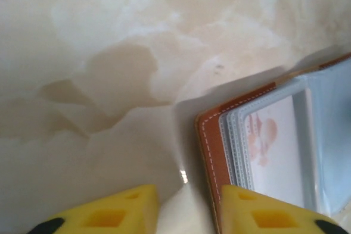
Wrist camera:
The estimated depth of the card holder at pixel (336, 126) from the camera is 14.3 cm.
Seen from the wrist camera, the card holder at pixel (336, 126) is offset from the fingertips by 9.2 cm right.
